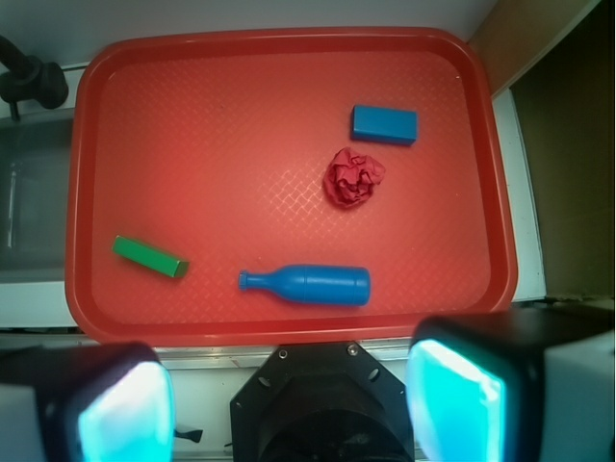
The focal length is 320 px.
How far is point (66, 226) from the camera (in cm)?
28.5
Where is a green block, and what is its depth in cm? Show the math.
Pixel: (149, 256)
Endpoints: (115, 242), (185, 272)
Apparent span = √((185 − 115)² + (272 − 242)²) = 76 px
Physical span ≈ 6.8 cm
Distance = focal length × physical span / apparent span = 320 × 6.8 / 76 = 28.6 cm
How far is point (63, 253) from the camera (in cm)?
31.1
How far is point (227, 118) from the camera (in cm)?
31.2
